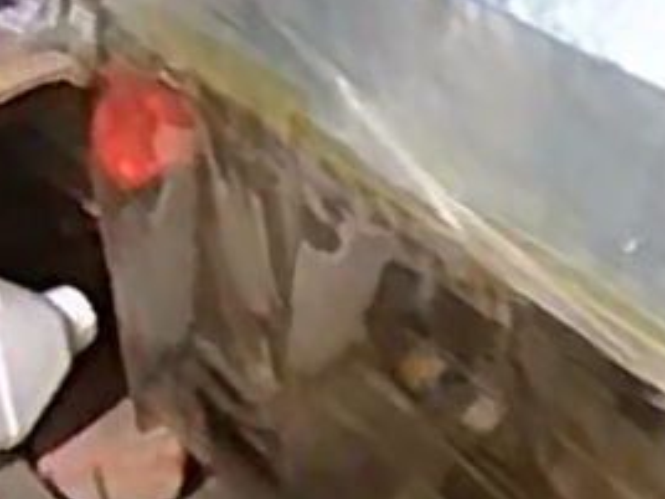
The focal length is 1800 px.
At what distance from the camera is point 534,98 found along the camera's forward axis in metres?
0.744

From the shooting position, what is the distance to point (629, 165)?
27.59 inches

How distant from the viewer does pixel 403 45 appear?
79.0 centimetres

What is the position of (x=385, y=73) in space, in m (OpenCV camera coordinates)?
(0.024, -0.081, 0.820)

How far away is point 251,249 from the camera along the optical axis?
1.094 meters

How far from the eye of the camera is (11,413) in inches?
45.93

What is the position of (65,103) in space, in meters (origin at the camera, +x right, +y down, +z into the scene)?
(-0.163, -0.089, 1.092)

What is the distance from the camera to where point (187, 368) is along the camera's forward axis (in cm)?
120.9

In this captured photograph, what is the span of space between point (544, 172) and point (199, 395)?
0.513m

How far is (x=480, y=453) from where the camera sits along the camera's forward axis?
37.59 inches

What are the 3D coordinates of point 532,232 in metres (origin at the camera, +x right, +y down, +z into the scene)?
(0.086, -0.008, 0.770)

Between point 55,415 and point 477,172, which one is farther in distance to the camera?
point 55,415

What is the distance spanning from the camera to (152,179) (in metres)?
1.101

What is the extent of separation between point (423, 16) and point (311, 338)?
38.0 centimetres

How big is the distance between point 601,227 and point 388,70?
14.7 cm

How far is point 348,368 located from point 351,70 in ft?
1.057

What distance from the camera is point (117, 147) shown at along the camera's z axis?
42.64 inches

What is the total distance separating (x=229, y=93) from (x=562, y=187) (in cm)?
28.0

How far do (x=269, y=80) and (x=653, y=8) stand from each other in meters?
0.354
